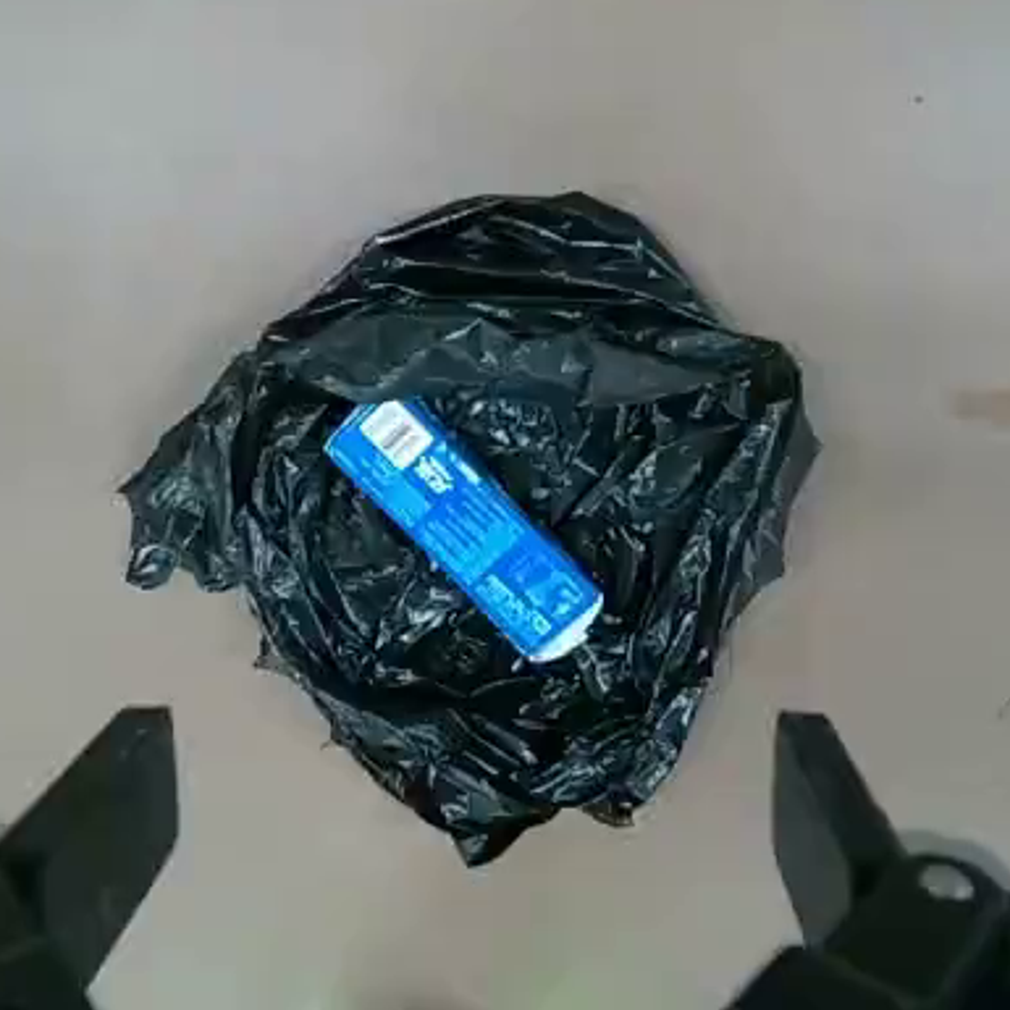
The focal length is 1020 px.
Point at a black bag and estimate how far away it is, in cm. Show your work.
Pixel: (455, 733)
Endpoints: (324, 717), (689, 277)
Size in pixels = √((689 - 324)² + (717 - 277)²) = 572 px
Physical size ≈ 33.8 cm
Distance = focal length · physical size / size in pixels = 1020 · 33.8 / 572 = 60.3 cm
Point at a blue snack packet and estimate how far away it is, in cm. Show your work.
Pixel: (457, 525)
Endpoints: (353, 409), (581, 641)
Size in pixels = √((581 - 353)² + (641 - 409)²) = 325 px
Physical size ≈ 18.9 cm
Distance = focal length · physical size / size in pixels = 1020 · 18.9 / 325 = 59.3 cm
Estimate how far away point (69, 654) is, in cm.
66.0
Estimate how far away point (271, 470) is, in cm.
60.9
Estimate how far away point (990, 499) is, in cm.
64.5
